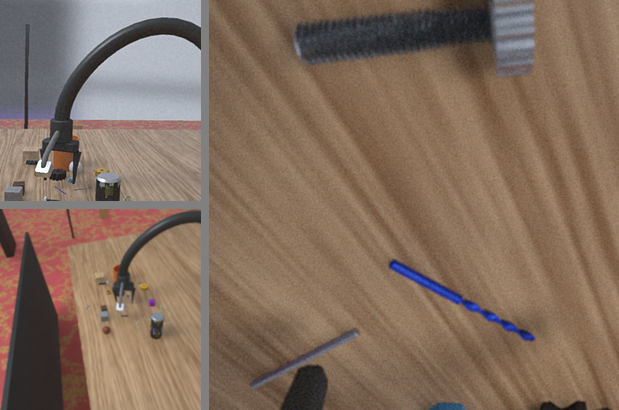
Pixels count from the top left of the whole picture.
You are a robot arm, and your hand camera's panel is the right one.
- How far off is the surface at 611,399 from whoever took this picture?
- Roughly 17.6 centimeters
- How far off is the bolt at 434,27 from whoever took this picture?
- Roughly 8.3 centimeters
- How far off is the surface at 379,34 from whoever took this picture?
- Roughly 8.3 centimeters
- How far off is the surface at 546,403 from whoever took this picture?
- Roughly 17.9 centimeters
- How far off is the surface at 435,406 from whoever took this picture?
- Roughly 18.4 centimeters
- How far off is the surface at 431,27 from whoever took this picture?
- Roughly 8.3 centimeters
